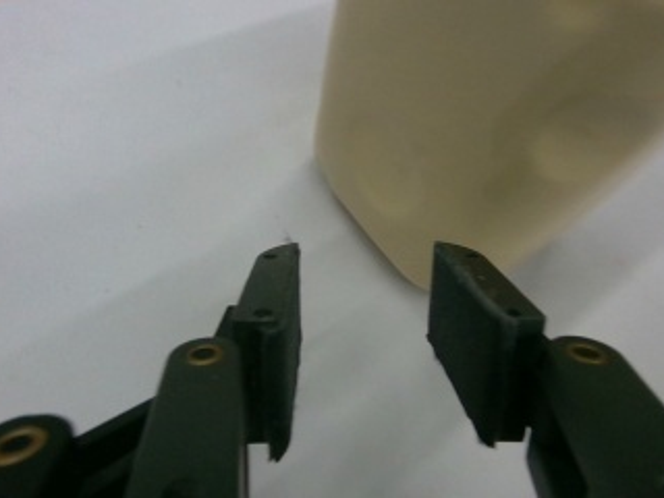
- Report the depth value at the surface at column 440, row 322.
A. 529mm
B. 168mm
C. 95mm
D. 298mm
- C
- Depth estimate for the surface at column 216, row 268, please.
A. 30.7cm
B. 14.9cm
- B
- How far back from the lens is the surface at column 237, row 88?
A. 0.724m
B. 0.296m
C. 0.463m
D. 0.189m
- D
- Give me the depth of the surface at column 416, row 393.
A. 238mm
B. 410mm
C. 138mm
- C
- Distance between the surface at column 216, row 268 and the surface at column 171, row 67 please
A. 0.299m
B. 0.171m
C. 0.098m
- C
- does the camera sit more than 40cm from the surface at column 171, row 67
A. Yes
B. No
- B
